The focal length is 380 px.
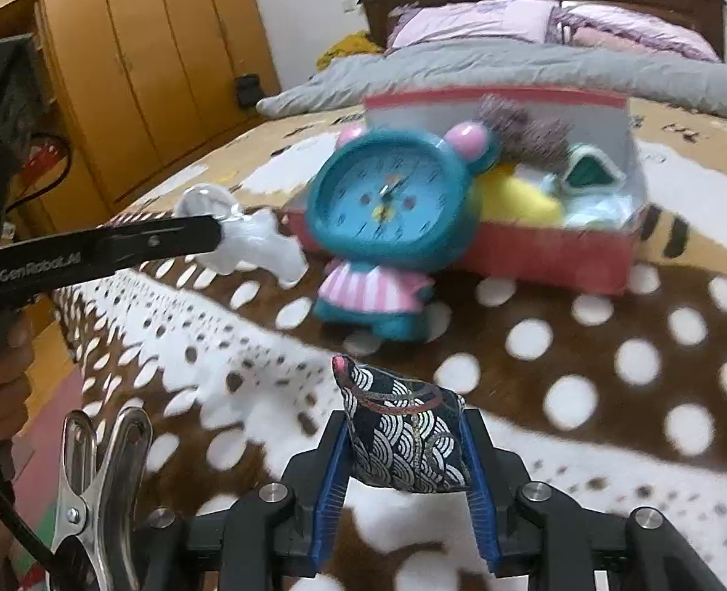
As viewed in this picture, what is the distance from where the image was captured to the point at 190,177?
86.1cm

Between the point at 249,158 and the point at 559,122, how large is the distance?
0.72 metres

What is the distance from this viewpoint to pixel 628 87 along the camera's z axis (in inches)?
25.60

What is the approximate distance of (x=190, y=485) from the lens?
0.585 ft

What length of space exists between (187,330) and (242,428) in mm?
132

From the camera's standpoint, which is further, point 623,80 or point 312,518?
point 623,80

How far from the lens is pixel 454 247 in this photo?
8.06 inches

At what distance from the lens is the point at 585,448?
5.50 inches

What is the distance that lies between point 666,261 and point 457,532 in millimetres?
231

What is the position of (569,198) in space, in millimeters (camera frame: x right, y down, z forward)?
(150, -75, 245)

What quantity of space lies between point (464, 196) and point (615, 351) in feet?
0.39

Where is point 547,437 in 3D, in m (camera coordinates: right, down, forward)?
(0.085, 0.066, 0.153)

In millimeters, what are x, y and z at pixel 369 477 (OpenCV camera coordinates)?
(1, 57, 109)

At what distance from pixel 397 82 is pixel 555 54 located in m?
0.47

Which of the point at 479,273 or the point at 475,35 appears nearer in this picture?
the point at 479,273

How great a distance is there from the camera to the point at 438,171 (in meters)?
0.21

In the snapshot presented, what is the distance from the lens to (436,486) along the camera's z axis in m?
0.10

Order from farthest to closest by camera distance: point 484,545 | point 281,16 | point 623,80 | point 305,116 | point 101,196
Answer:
point 281,16, point 101,196, point 305,116, point 623,80, point 484,545

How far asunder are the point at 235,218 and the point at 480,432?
0.492ft

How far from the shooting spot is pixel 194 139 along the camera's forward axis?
2207mm

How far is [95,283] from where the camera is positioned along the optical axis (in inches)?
21.09

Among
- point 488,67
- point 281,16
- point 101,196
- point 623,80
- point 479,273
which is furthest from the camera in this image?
point 281,16

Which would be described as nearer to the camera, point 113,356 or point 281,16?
point 113,356
